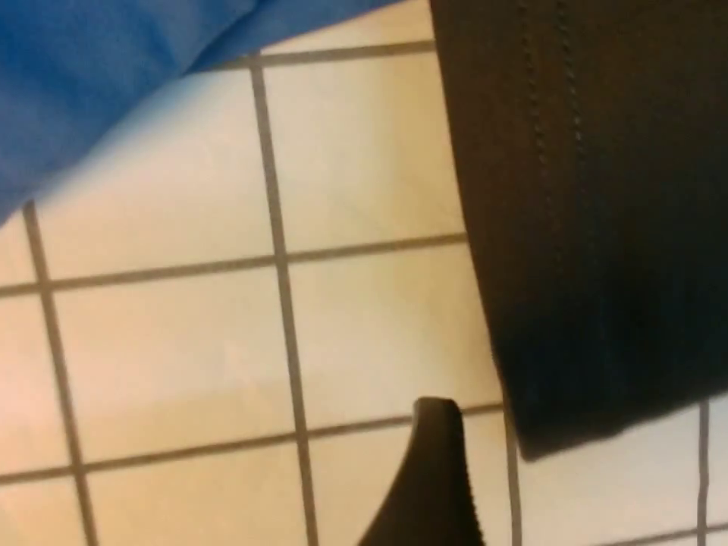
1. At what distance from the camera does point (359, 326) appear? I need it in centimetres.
Roughly 14.8 cm from the viewpoint.
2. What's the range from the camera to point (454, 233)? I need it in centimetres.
It's roughly 14.7 cm from the lens.
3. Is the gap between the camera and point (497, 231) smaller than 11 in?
yes
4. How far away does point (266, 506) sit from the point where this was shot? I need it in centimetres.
Maybe 15.4 cm.
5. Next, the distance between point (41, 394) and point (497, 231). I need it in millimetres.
Close to 101 mm.
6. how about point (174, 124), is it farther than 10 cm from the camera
yes
